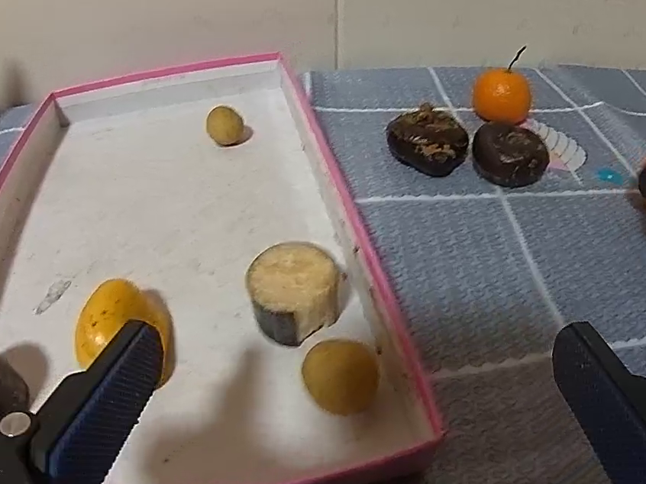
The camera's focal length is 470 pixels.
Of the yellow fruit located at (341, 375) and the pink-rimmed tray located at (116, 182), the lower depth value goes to the yellow fruit.
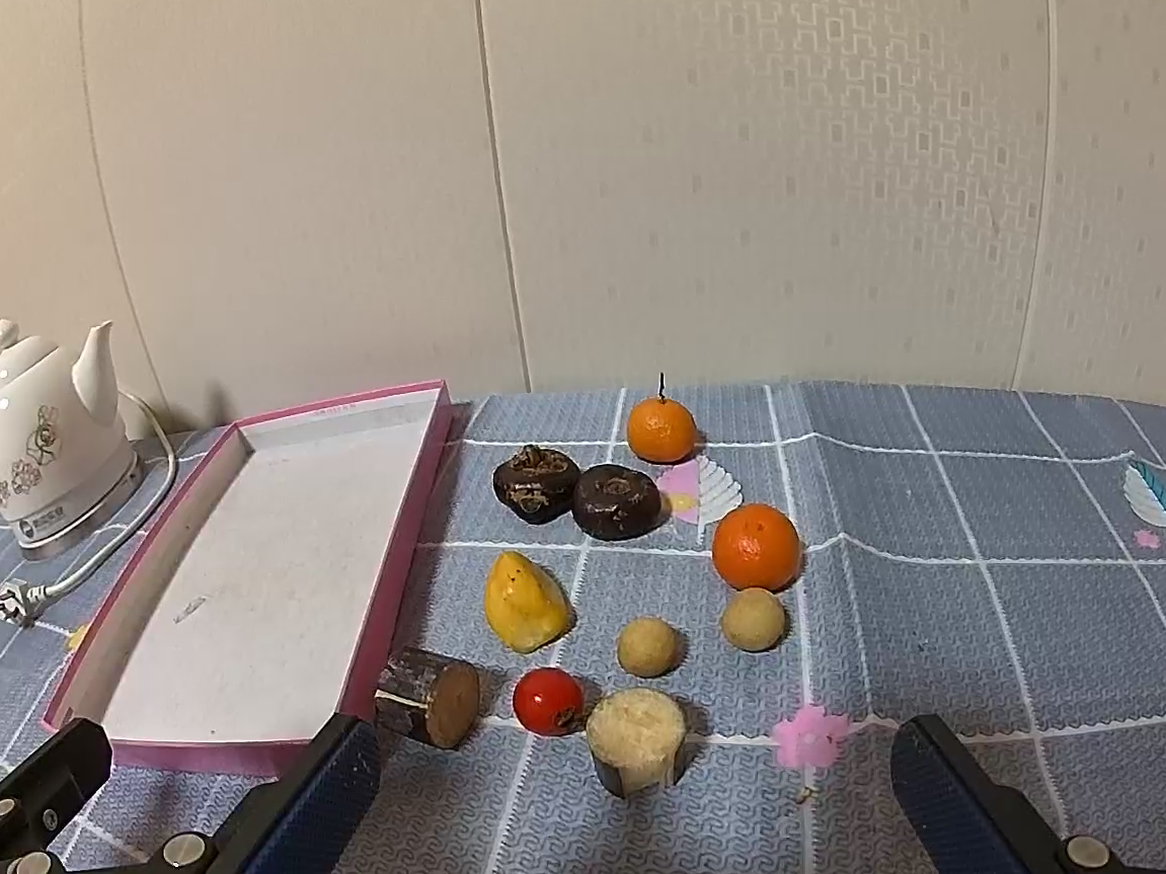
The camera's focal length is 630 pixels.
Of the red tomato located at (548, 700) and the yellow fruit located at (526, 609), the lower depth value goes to the red tomato.
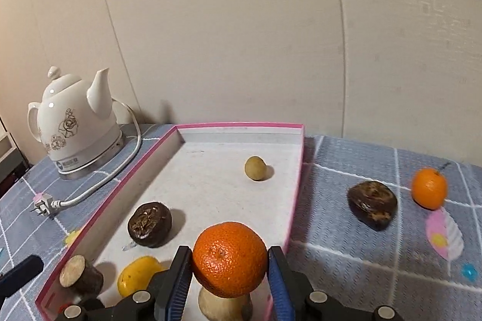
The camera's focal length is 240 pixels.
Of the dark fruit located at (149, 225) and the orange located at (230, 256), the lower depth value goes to the orange.
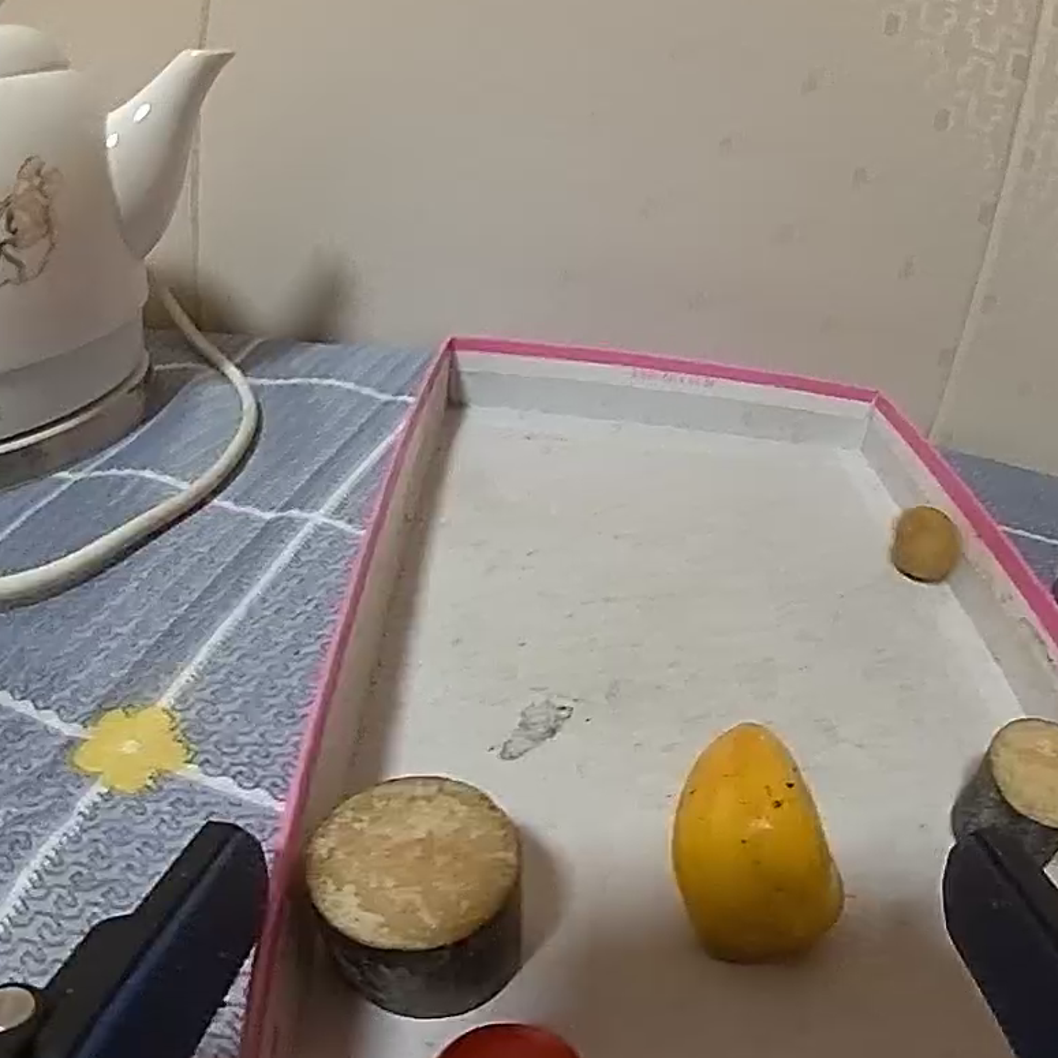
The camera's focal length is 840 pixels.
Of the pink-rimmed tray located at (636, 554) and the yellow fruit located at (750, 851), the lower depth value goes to the yellow fruit.
